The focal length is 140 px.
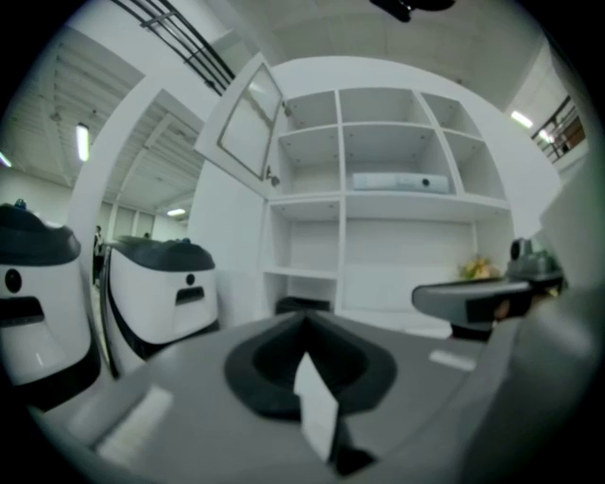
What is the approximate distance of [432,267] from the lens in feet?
1.639

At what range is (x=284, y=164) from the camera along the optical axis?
616mm

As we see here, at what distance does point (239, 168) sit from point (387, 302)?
748mm

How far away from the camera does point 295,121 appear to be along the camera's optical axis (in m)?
0.708

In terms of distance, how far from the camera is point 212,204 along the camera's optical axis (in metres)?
0.966

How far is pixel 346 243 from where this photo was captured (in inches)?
24.93

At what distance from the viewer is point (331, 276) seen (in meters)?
0.405

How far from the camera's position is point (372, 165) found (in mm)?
636

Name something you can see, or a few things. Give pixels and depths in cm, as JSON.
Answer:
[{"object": "cabinet door", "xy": [248, 122], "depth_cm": 36.3}]

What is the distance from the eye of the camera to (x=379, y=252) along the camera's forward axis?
58.4cm

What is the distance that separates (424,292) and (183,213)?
5.899 metres

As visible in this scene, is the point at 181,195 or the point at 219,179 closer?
the point at 219,179

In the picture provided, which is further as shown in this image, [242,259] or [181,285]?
[242,259]

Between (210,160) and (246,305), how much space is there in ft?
2.448

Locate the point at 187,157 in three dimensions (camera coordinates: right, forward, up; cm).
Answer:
(-192.2, 176.3, 142.0)

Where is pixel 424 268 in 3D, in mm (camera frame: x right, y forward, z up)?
(537, 511, -117)

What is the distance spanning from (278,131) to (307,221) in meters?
0.444

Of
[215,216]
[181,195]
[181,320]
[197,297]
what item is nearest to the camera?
[181,320]
